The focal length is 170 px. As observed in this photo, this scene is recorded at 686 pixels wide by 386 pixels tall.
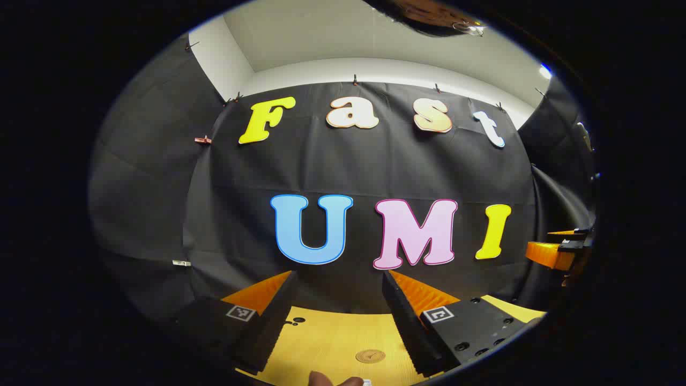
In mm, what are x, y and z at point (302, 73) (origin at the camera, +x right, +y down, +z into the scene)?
(-270, -932, 846)

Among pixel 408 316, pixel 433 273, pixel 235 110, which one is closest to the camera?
pixel 408 316

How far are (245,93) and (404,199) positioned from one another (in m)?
1.323

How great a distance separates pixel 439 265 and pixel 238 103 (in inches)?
62.44

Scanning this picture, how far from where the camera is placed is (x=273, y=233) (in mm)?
655

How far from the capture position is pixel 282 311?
9.2cm

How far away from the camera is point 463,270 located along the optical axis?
577 mm

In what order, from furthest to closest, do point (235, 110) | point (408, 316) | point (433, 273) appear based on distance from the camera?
point (235, 110) > point (433, 273) > point (408, 316)

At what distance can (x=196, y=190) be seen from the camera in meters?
0.684

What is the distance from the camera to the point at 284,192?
671 millimetres

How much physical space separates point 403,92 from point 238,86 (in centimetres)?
123.9

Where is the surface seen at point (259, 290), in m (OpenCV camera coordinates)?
(-0.061, 0.079, 0.098)

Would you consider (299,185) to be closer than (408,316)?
No

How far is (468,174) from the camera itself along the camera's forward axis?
60.2 cm

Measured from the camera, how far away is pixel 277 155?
71.2 cm

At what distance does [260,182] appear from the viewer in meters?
0.688

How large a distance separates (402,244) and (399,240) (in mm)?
23

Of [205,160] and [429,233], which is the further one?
[205,160]

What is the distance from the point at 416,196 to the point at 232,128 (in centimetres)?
107.5

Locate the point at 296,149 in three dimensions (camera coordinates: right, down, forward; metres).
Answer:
(-0.200, -0.231, 0.707)

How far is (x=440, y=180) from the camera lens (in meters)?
0.628

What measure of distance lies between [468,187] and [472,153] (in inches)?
7.61
